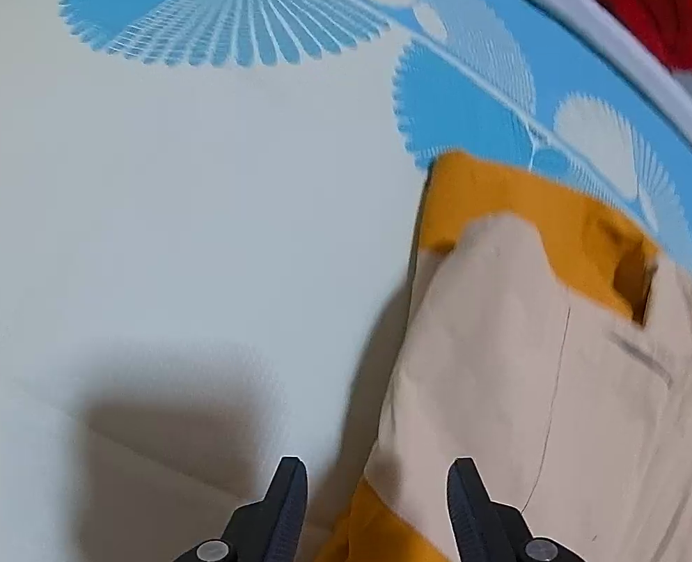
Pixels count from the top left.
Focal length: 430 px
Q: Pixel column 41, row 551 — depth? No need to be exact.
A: The camera sees pixel column 41, row 551 at a depth of 14 cm.
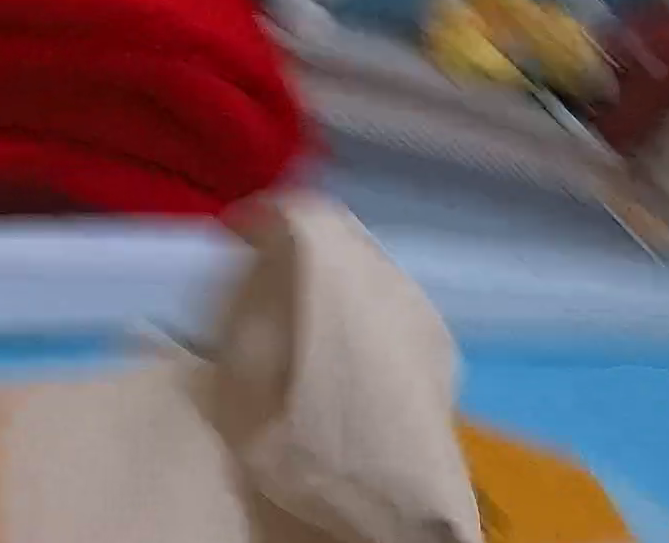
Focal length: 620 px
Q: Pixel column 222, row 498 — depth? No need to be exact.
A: The camera sees pixel column 222, row 498 at a depth of 30 cm.
